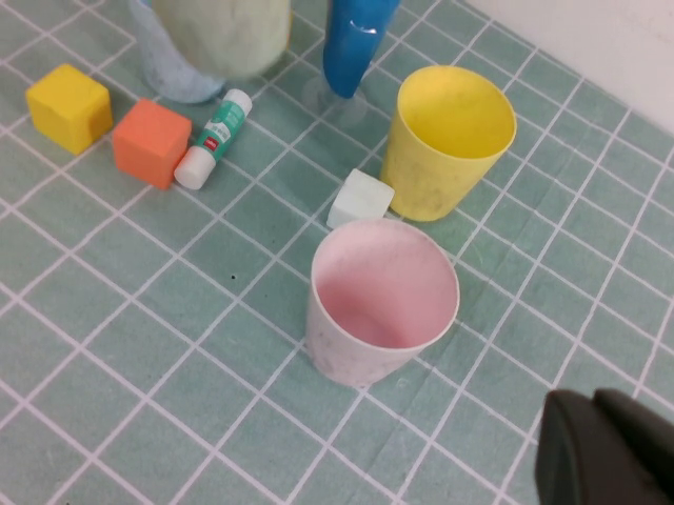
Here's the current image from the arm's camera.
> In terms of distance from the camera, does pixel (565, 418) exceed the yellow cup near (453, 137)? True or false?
false
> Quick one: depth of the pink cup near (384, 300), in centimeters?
39.8 centimeters
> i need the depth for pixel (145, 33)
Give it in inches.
16.1 inches
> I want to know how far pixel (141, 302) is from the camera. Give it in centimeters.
39.4 centimeters
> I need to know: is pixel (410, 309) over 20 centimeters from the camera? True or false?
true
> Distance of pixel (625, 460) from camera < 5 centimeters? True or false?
false
